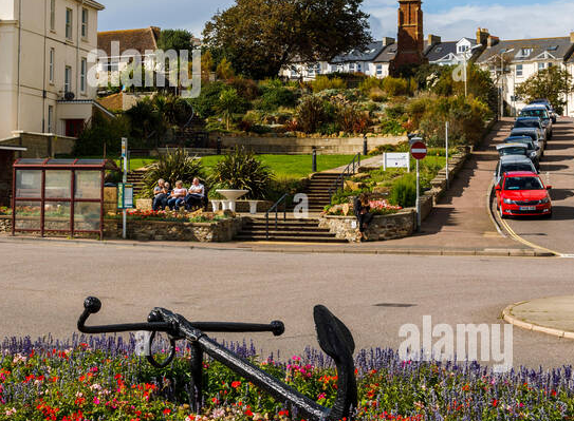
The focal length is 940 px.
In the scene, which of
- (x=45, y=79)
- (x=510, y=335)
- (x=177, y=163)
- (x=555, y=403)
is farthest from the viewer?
(x=45, y=79)

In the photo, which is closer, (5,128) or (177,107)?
(5,128)

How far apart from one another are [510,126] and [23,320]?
55966mm

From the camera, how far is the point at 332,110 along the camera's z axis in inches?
2115

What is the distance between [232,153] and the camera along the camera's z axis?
35.7 meters

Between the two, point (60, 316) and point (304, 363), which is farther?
point (60, 316)

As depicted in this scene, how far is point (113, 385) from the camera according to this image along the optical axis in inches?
275

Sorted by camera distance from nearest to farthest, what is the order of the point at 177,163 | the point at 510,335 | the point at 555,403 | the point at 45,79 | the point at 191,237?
the point at 555,403, the point at 510,335, the point at 191,237, the point at 177,163, the point at 45,79

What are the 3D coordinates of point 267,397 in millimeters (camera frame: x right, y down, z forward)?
(-151, 1319, 6887)

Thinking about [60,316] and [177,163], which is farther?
[177,163]

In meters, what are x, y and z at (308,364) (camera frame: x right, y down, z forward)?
(0.15, 1.25, 7.97)

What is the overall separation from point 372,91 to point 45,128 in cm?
3226

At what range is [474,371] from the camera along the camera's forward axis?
8017 mm

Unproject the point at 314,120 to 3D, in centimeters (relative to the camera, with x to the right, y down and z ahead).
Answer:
(149, -502, 5294)

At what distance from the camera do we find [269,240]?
97.5 ft

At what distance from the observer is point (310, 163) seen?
1762 inches

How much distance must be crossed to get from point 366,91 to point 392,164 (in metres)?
35.9

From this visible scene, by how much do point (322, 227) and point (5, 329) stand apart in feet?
60.6

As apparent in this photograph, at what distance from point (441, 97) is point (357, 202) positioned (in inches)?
1041

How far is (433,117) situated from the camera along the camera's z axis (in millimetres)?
49035

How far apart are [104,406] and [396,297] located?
1127 centimetres

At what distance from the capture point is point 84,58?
49792 mm

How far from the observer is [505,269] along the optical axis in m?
22.4
